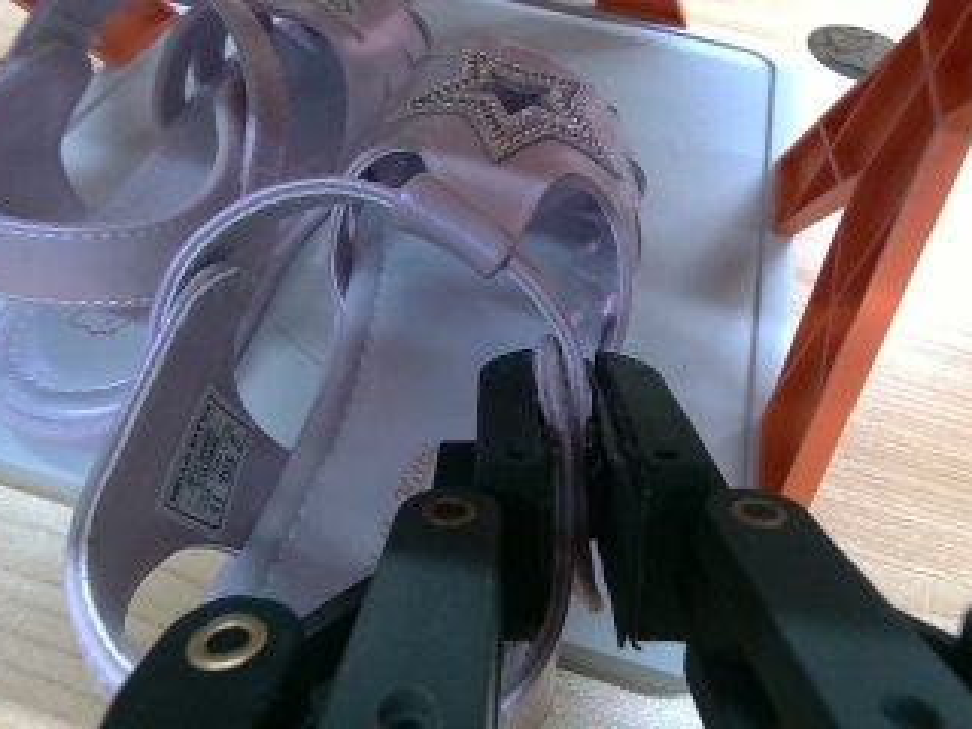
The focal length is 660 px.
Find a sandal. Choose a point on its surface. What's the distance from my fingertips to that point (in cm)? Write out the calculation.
Where the fingertips would meet: pixel (558, 402), depth: about 11.2 cm
Sandal: pixel (496, 174), depth: about 10.0 cm
Forward = object depth - fingertip depth = 10.0 - 11.2 = -1.2 cm
Right of the fingertips: about -1.0 cm
Down from the fingertips: about -3.5 cm
Distance = sqrt(forward^2 + right^2 + down^2) = sqrt((-1.2)^2 + (-1.0)^2 + (-3.5)^2) = 3.8 cm
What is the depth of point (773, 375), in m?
0.17
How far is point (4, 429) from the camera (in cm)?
14.8
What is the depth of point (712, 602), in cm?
6.8
